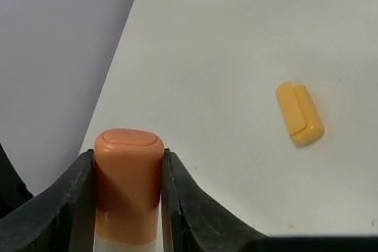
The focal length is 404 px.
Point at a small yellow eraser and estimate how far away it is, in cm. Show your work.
Pixel: (297, 112)
Endpoints: (287, 82), (311, 143)
Size in the image = √((311 − 287)² + (143 − 82)²) = 66 px
True size ≈ 4.7 cm
Depth = focal length × true size ÷ size in the image = 404 × 4.7 ÷ 66 = 28.8 cm
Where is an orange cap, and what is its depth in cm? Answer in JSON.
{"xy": [126, 162], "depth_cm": 13.2}
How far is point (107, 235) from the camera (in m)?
0.147
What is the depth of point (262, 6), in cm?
35.2
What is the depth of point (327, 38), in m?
0.287
